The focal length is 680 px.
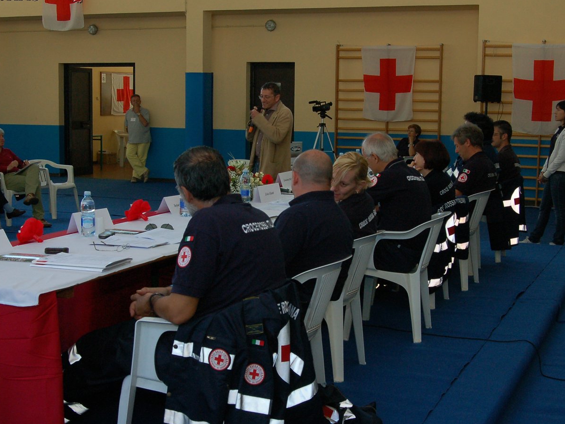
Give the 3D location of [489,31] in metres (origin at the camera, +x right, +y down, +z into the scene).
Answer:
(2.76, -2.40, 9.10)

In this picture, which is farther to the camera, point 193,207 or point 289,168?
point 289,168

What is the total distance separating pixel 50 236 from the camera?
3.14 metres

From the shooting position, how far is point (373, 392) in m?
2.94

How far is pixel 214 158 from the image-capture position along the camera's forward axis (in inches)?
91.9

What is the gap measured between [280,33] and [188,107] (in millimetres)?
1852

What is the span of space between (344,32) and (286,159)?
468 cm

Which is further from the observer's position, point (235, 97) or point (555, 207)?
point (235, 97)

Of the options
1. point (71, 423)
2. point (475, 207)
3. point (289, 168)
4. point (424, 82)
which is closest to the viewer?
point (71, 423)

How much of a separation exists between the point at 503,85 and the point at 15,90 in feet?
27.4

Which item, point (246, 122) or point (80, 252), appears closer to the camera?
point (80, 252)

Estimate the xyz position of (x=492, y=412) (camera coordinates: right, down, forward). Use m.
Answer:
(0.82, 0.79, 2.69)

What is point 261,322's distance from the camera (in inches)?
81.7

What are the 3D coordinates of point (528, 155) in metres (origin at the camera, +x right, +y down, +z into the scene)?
(3.35, -0.77, 9.32)

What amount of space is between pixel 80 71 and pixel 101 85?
6.40ft

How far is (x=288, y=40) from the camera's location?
10390mm

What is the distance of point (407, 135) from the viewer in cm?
978

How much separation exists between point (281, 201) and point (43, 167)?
171 inches

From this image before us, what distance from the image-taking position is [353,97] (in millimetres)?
10164

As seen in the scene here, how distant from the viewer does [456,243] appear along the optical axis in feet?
15.1

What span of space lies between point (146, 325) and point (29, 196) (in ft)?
16.7

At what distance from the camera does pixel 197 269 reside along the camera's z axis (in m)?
2.06

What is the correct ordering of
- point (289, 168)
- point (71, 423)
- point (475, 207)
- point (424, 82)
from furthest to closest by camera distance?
point (424, 82), point (289, 168), point (475, 207), point (71, 423)
